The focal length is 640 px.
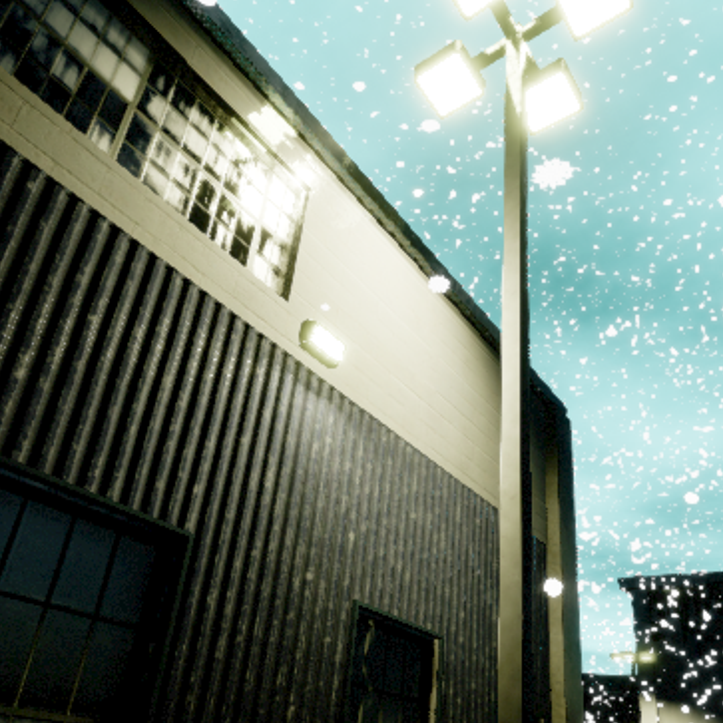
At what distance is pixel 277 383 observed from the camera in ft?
18.7

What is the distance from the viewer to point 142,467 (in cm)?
432

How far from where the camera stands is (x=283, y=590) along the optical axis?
502cm

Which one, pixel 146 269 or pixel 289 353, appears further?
pixel 289 353

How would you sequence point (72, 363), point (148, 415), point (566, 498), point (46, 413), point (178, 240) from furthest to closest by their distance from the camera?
point (566, 498) → point (178, 240) → point (148, 415) → point (72, 363) → point (46, 413)

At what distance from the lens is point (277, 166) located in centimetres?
673

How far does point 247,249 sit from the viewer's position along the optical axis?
6122 mm

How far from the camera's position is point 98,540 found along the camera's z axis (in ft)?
13.3

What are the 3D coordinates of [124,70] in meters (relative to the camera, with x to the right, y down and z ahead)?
(-1.95, -2.32, 5.52)

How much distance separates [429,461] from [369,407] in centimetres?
120

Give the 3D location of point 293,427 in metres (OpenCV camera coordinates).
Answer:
(-0.62, 0.62, 5.70)

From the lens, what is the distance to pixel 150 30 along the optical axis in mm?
5767

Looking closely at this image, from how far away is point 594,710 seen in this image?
1949 inches

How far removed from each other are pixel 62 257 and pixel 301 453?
2501 mm

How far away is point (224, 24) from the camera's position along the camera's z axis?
249 inches

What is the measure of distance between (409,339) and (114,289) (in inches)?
157

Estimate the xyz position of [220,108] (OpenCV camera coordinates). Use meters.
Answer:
(-1.33, -2.29, 6.26)

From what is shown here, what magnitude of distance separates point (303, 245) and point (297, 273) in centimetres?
36

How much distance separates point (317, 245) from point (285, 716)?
449 cm

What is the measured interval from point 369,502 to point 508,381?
1.89 m

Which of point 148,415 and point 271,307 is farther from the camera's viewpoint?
point 271,307

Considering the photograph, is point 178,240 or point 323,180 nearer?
point 178,240

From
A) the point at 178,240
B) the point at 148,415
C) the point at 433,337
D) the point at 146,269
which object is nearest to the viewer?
the point at 148,415
